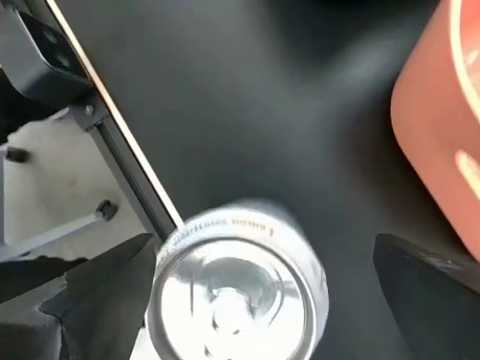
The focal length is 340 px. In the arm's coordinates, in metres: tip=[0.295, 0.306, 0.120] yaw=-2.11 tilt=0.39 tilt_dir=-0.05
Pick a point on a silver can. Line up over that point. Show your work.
Silver can: at (233, 299)
Spot straight below the gripper: (264, 249)
Offset right in the image ≈ -0.008 m
Offset up in the image ≈ -0.012 m
Image right, in the arm's axes = (cos(yaw), sin(yaw)) = (cos(-2.11), sin(-2.11)) = (-0.513, -0.858)
Image up, in the arm's axes = (-sin(yaw), cos(yaw)) = (0.858, -0.513)
Move = offset right × image right + offset up × image up = -0.008 × (-0.513, -0.858) + (-0.012) × (0.858, -0.513) = (-0.006, 0.013) m
Goal = tip + move = (0.295, 0.306) + (-0.006, 0.013) = (0.289, 0.319) m
Length of the move = √((-0.006)² + 0.013²) = 0.014 m
Already lined up (within 0.02 m)? 0.014 < 0.02, so yes
